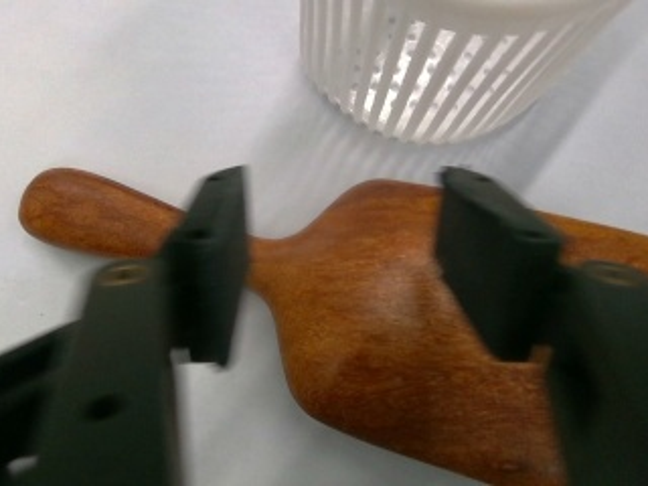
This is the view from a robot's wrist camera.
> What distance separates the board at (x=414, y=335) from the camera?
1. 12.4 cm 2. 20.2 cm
1. 12.4 cm
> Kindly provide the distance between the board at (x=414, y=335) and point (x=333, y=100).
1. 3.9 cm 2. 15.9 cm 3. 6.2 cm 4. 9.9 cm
4. 9.9 cm
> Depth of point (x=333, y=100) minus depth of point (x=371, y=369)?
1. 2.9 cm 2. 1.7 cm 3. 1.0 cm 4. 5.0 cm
4. 5.0 cm
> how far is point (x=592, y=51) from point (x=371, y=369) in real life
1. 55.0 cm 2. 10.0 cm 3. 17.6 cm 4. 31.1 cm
3. 17.6 cm
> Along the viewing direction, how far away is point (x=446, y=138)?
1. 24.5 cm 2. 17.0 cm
2. 17.0 cm
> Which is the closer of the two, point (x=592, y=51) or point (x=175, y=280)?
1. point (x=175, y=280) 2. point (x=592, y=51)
1. point (x=175, y=280)
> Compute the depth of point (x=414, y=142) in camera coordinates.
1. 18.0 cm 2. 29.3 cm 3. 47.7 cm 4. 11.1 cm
1. 18.0 cm
